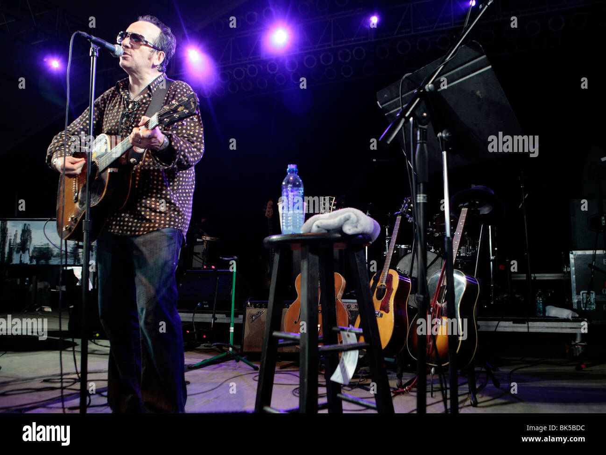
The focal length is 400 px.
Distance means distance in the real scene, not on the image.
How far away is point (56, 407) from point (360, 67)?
18.8ft

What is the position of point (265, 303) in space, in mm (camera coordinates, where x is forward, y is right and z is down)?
(4438, -420, 848)

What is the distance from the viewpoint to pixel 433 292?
3570mm

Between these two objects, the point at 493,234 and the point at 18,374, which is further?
the point at 493,234

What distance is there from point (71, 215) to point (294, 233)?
1.40 metres

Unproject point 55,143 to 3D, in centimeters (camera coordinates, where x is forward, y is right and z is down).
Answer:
(228, -142, -48)

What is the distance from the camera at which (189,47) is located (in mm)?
6562

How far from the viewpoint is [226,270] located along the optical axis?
5705 millimetres

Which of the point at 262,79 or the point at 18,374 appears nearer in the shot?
the point at 18,374

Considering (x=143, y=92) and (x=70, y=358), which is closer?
(x=143, y=92)

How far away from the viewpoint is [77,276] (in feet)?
18.5

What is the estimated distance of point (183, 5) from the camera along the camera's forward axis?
634 cm

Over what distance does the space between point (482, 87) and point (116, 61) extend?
7.22m

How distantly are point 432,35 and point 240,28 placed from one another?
2980mm

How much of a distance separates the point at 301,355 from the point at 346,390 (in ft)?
6.17

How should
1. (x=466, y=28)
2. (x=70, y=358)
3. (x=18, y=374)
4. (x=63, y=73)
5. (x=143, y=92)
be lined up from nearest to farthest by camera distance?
1. (x=466, y=28)
2. (x=143, y=92)
3. (x=18, y=374)
4. (x=70, y=358)
5. (x=63, y=73)

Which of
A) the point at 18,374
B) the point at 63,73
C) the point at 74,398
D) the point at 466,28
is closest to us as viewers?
the point at 466,28

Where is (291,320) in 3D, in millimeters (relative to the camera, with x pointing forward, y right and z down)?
(3930, -112, 923)

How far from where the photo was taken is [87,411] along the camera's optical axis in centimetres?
245

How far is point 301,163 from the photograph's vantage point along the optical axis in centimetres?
779

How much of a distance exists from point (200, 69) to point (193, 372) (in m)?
5.08

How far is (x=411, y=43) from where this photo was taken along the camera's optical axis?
5740 mm

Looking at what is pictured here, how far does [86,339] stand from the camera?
1647 mm
